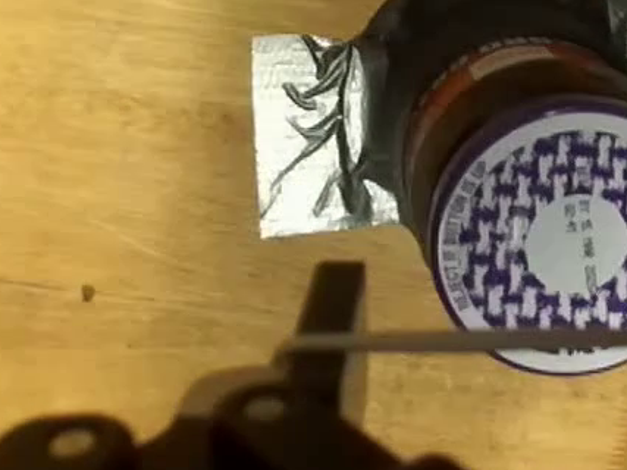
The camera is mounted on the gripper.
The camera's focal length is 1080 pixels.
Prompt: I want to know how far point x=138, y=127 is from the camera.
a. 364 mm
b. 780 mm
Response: a. 364 mm

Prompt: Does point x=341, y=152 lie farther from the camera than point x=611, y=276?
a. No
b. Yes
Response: b. Yes

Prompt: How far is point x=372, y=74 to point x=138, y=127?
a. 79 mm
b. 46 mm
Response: a. 79 mm

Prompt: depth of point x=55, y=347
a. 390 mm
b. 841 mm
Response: a. 390 mm

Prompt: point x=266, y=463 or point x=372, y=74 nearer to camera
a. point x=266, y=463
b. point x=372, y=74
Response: a. point x=266, y=463

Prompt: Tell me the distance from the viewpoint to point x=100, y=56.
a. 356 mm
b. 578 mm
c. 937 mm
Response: a. 356 mm

